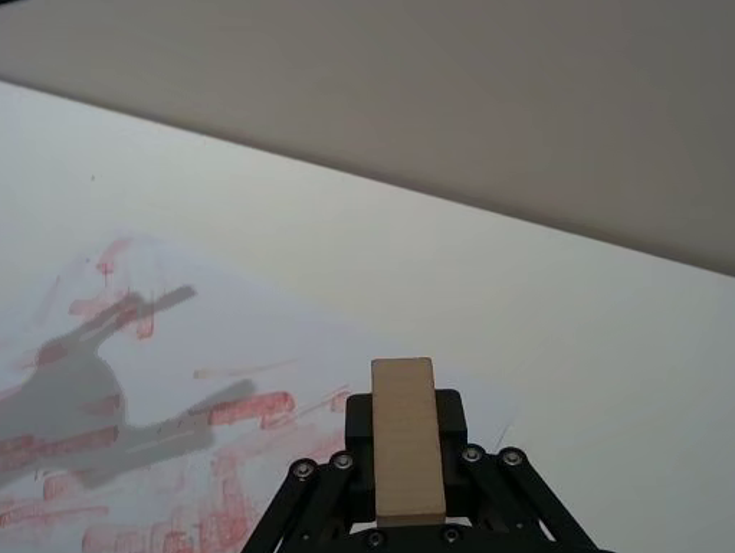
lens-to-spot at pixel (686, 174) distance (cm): 32.0
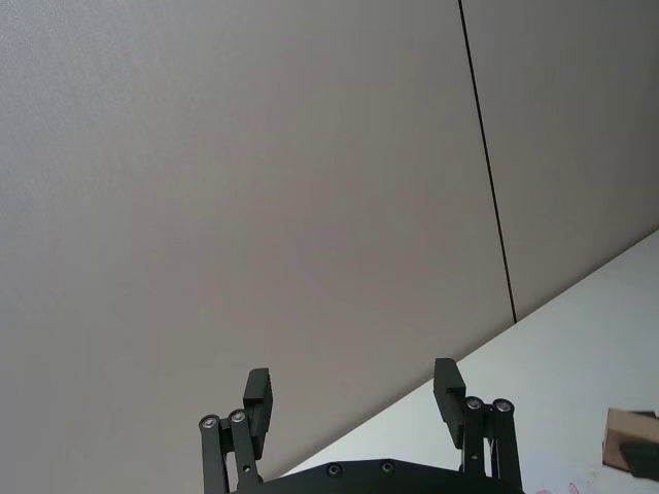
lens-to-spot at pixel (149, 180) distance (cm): 31.5
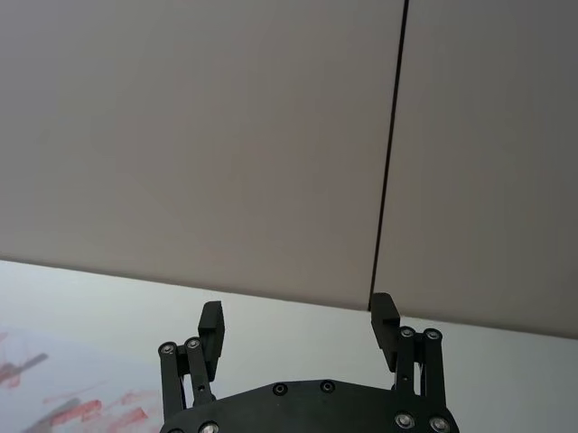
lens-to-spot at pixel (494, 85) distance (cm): 32.5
